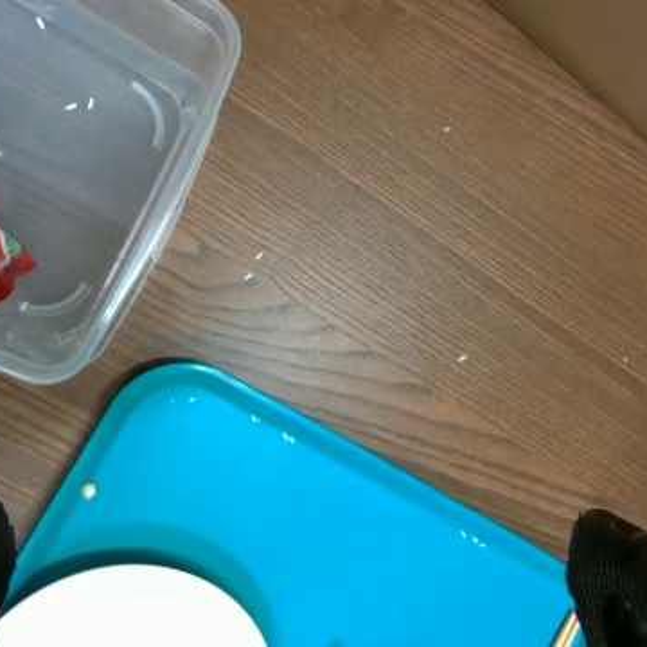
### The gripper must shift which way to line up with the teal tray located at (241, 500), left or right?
I'd say left.

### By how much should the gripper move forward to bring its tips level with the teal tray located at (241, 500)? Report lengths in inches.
Around 8.4 in forward.

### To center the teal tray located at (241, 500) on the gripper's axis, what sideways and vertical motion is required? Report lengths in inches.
Move the gripper 1.3 in left and 7.5 in down.

